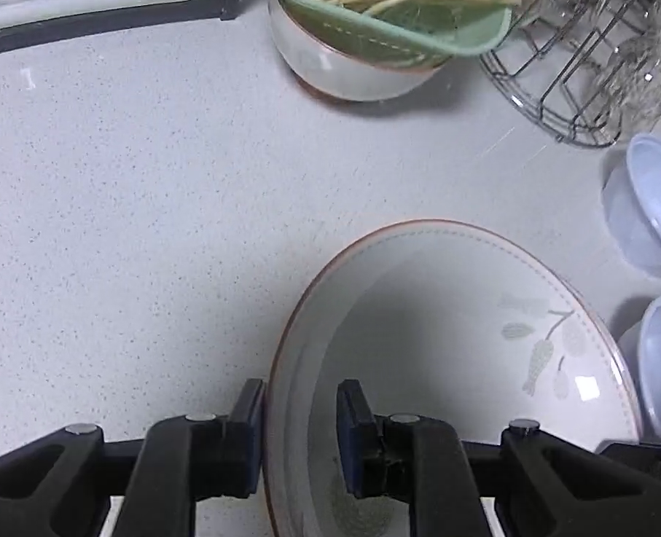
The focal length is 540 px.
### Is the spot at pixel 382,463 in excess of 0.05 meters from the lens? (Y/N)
Y

